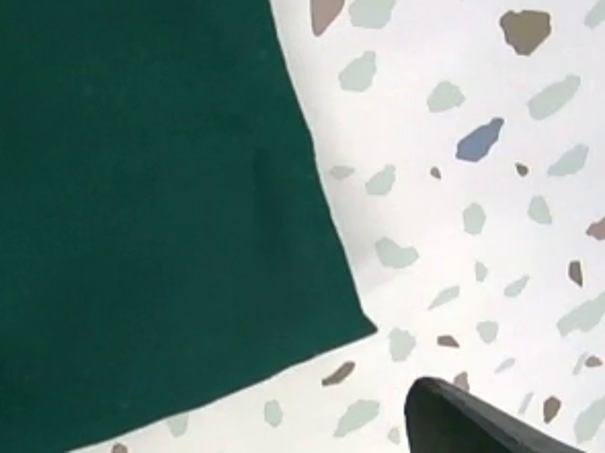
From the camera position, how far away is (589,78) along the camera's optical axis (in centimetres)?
30.4

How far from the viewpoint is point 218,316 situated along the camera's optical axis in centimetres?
27.2

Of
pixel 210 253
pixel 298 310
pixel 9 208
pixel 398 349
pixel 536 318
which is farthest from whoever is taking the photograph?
pixel 536 318

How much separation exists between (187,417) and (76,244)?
7.9 cm

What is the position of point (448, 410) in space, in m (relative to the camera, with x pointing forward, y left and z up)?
(0.132, -0.023, -0.030)

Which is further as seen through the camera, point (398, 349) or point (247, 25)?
point (398, 349)

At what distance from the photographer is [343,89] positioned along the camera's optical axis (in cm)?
26.9

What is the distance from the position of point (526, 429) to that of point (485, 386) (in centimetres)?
22.0

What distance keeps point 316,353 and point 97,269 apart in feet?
0.292

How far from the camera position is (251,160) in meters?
0.261

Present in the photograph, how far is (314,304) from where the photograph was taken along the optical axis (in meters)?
0.287

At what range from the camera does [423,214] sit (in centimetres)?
29.5

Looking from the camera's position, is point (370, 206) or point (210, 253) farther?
point (370, 206)

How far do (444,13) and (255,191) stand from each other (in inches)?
3.28

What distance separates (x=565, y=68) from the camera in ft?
0.981

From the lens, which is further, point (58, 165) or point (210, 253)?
point (210, 253)

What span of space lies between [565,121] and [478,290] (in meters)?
0.067

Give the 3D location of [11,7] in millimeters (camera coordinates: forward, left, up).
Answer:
(219, 80, 61)

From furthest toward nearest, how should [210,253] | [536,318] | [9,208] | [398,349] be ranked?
[536,318] → [398,349] → [210,253] → [9,208]

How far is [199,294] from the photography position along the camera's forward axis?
267 mm

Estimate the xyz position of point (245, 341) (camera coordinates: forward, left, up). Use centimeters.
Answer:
(28.0, 2.0, -4.0)

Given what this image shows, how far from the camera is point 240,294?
27.3cm

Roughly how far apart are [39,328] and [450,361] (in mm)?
159
